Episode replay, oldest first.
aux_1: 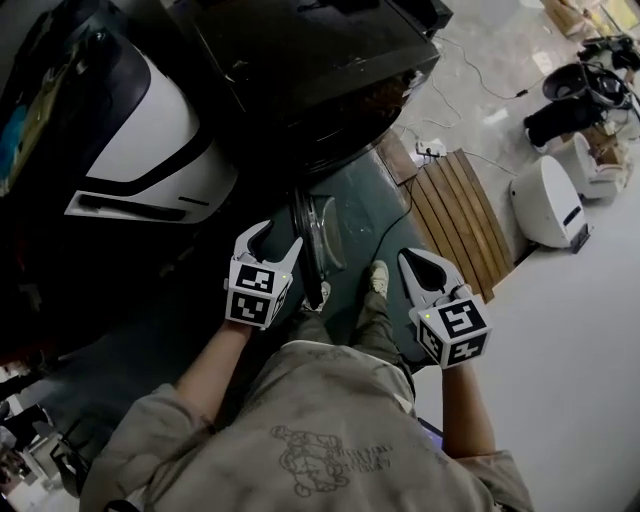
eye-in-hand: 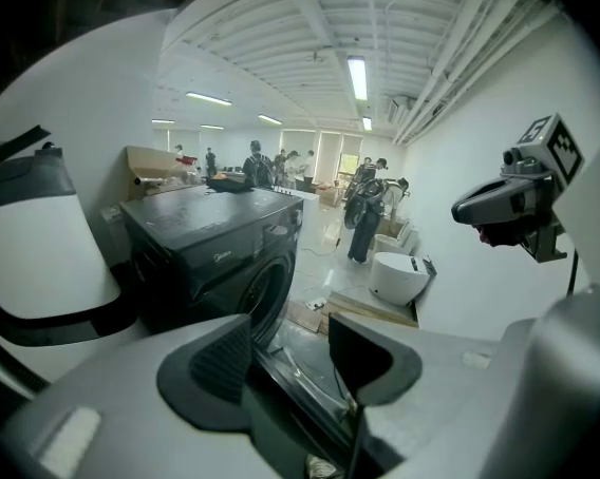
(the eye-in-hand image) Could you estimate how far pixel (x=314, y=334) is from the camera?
About 3.3 feet from the camera.
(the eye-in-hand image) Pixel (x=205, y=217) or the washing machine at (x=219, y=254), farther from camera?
That would be pixel (x=205, y=217).
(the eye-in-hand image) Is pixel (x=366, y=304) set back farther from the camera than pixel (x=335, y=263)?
No.
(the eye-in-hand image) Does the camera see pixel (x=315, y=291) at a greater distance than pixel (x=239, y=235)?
Yes.
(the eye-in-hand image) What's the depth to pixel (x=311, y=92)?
Pixel (x=311, y=92) sits about 8.3 feet away.
